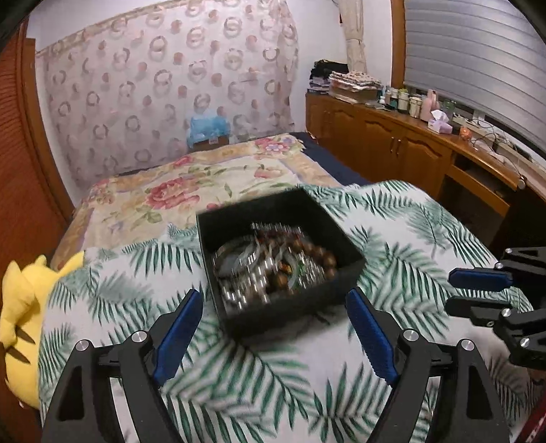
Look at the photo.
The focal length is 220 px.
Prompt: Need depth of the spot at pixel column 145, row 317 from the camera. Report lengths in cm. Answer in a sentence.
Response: The spot at pixel column 145, row 317 has a depth from the camera of 19.2 centimeters.

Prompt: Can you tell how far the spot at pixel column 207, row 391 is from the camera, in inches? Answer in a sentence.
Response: From the viewpoint of this photo, the spot at pixel column 207, row 391 is 5.5 inches away.

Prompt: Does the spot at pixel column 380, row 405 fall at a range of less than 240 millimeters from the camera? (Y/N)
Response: Y

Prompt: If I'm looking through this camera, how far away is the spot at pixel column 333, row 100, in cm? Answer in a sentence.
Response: From the lens, the spot at pixel column 333, row 100 is about 162.7 centimeters away.

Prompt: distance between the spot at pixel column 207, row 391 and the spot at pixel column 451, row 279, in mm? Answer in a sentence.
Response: In the real scene, the spot at pixel column 207, row 391 and the spot at pixel column 451, row 279 are separated by 219 millimeters, point to point.

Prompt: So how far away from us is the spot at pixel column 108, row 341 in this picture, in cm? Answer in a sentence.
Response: Measured from the camera, the spot at pixel column 108, row 341 is 16.3 centimeters away.

